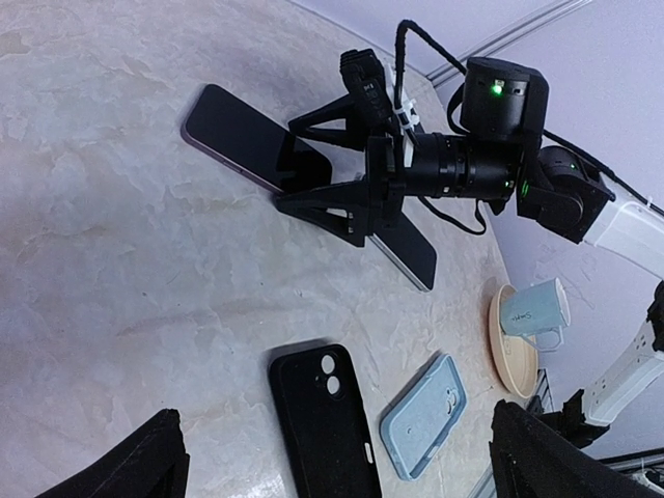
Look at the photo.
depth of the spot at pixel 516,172 287 mm
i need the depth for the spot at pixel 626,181 562 mm
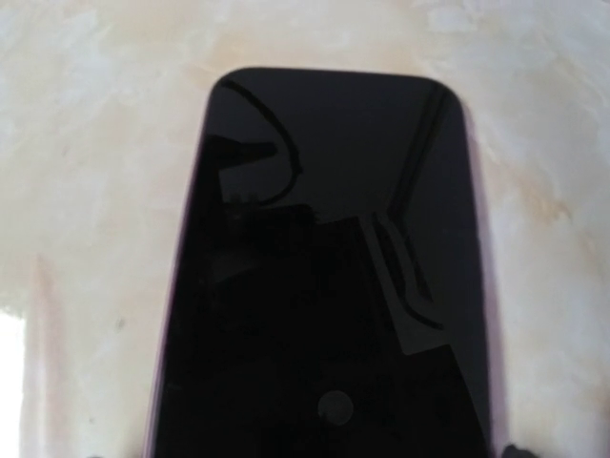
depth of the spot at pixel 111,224 123 mm
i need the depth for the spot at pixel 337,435 98 mm
